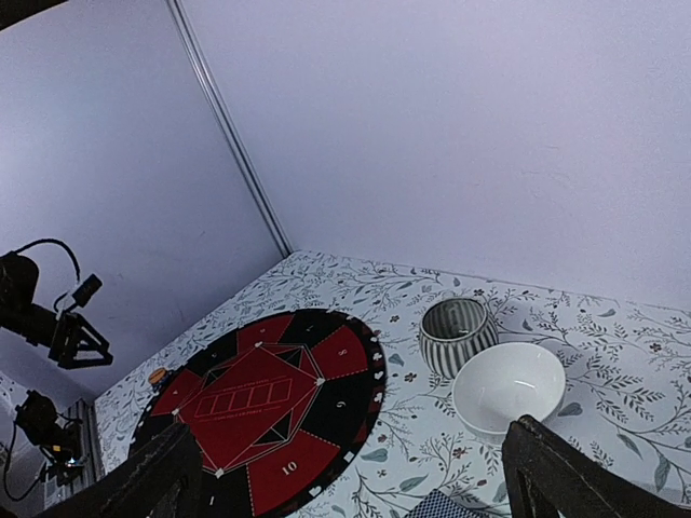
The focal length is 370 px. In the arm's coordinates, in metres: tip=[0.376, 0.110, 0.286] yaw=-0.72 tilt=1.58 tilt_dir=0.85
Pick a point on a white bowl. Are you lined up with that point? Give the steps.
White bowl: pixel (514, 380)
Spot straight below the gripper: below the picture
Offset right in the picture ≈ 0.104 m
Offset up in the picture ≈ 0.207 m
Picture right, in the arm's axes = (cos(yaw), sin(yaw)) = (cos(-0.72), sin(-0.72)) = (0.752, -0.659)
Picture up, in the arm's axes = (-sin(yaw), cos(yaw)) = (0.659, 0.752)
Move = offset right × picture right + offset up × picture up = 0.104 × (0.752, -0.659) + 0.207 × (0.659, 0.752) = (0.215, 0.087) m
New position = tip + move = (0.376, 0.110) + (0.215, 0.087) = (0.591, 0.197) m
Distance to move = √(0.215² + 0.087²) = 0.232 m
Lined up (within 0.02 m)? 0.232 ≥ 0.02, so no
